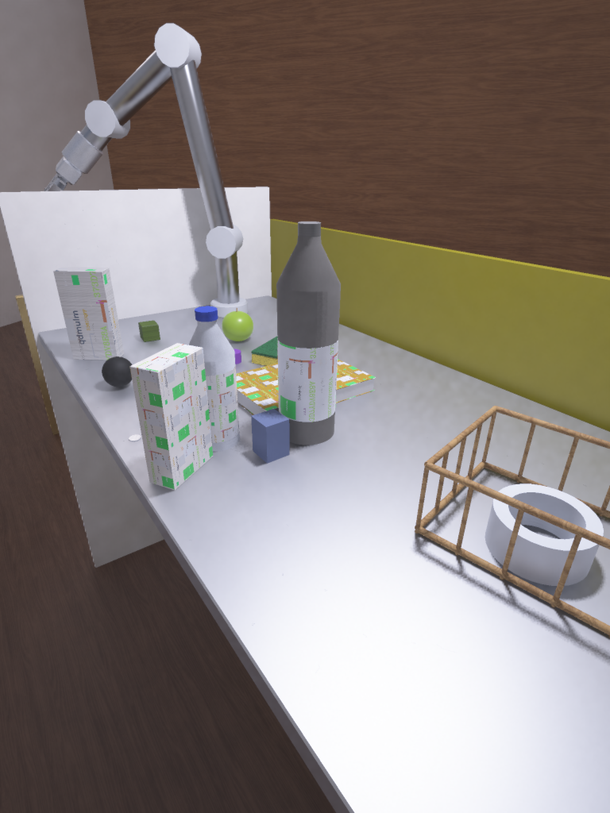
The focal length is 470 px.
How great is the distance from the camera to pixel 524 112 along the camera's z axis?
10.038ft

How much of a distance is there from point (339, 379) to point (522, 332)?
33.9cm

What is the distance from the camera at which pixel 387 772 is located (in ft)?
1.088

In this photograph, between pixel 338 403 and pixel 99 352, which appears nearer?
pixel 338 403

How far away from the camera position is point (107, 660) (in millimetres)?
1245

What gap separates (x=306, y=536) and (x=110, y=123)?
1.156m

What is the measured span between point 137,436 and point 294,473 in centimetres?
26.0

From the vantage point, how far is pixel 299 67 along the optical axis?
3448 mm

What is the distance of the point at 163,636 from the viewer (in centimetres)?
130.9

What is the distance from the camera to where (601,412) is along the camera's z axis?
775 millimetres

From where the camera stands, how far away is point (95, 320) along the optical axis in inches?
38.18

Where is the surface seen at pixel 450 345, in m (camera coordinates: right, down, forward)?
(0.306, -0.127, 0.991)

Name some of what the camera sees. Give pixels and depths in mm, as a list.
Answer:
- bottle (218, 379): 647 mm
- block (270, 435): 653 mm

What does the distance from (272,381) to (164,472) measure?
12.07 inches

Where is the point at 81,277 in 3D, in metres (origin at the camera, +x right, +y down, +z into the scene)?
(-0.440, -0.254, 0.930)

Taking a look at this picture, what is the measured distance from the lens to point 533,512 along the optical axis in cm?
43.7

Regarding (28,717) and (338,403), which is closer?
(338,403)
